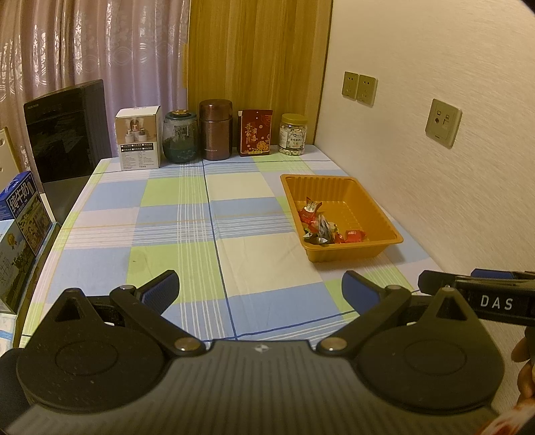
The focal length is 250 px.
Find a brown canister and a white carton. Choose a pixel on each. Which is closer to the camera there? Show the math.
Brown canister: pixel (214, 112), depth ≈ 73.1 cm
White carton: pixel (138, 125), depth ≈ 64.8 cm
Depths: 64.8 < 73.1
Answer: white carton
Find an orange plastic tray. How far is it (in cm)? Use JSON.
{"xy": [348, 206], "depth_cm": 63.3}
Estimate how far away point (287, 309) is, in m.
0.378
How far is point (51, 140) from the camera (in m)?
0.712
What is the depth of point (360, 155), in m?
0.722
